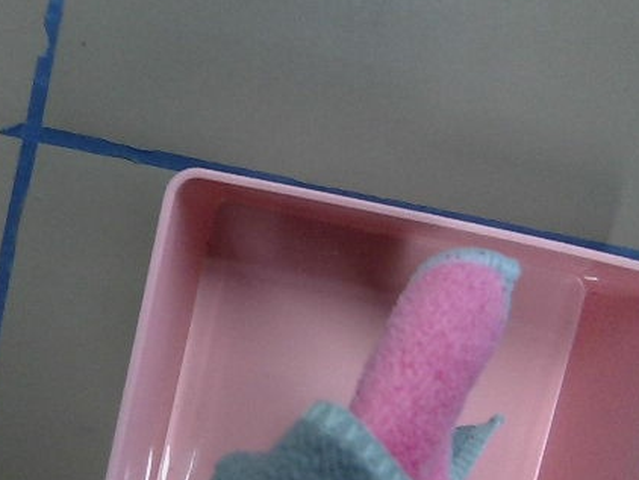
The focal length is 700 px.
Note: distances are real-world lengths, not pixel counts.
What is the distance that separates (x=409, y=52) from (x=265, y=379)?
0.211 m

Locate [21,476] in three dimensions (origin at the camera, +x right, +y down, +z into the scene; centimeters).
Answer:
(-18.3, 14.6, 41.6)

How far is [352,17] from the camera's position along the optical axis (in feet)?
1.365

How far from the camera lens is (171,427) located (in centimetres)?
41.5

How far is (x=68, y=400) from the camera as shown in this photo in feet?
1.364

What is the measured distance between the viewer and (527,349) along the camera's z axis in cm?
42.0

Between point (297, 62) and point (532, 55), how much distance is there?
0.446ft

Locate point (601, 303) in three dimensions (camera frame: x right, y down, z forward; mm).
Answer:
(157, 36, 401)

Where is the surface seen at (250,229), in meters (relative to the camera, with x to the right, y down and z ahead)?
(-0.041, -0.006, 0.414)

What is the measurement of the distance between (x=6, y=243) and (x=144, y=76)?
131 mm

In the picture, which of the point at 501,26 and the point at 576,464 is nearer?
the point at 576,464

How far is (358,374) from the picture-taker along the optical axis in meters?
0.414

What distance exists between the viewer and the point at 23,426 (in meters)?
0.416

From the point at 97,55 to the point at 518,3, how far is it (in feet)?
0.812

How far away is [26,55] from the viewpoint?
41.1 centimetres

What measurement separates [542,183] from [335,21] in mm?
154

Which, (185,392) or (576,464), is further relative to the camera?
(185,392)

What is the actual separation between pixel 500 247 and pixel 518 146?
89 mm

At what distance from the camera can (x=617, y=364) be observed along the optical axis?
1.213ft

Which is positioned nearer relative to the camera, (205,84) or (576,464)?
(576,464)

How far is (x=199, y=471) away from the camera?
41.4 centimetres
